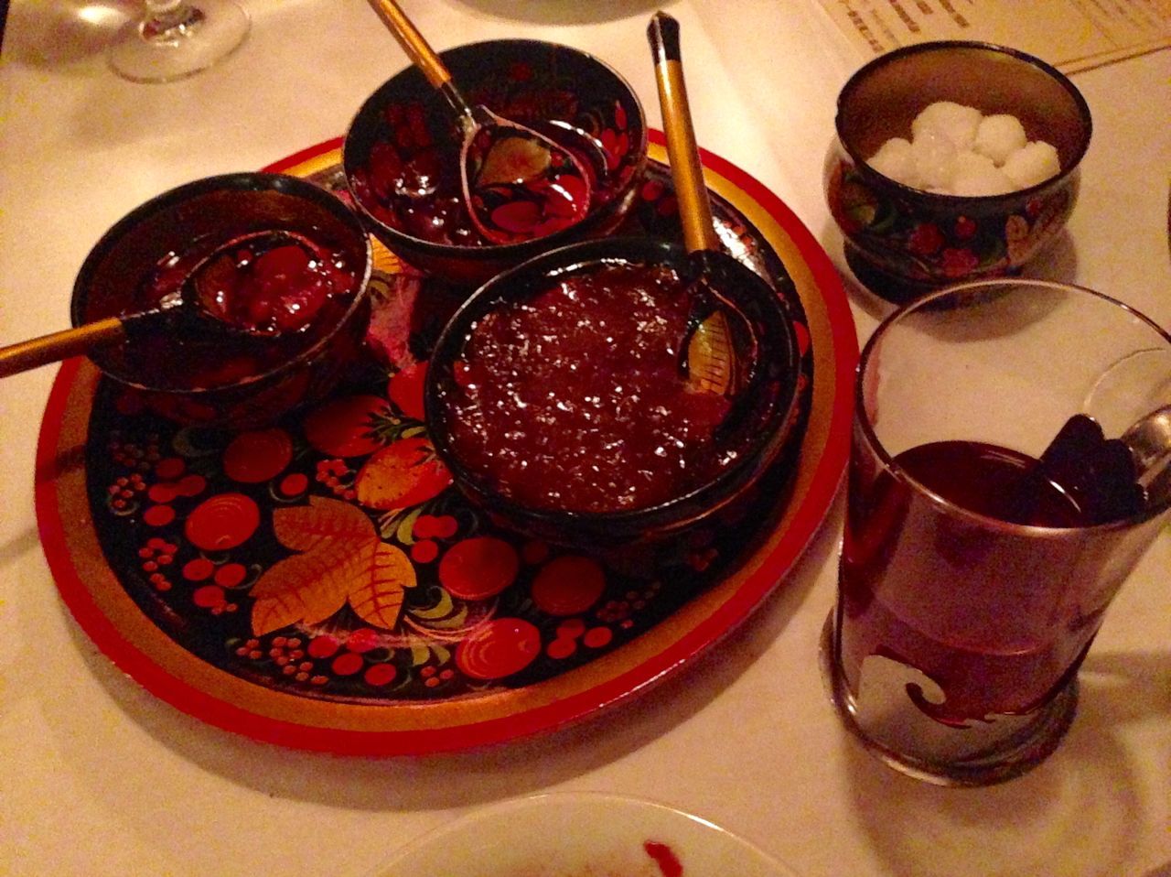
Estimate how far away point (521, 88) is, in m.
0.44
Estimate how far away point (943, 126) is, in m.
0.41
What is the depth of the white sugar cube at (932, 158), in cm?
39.6
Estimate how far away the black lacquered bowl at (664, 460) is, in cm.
33.8
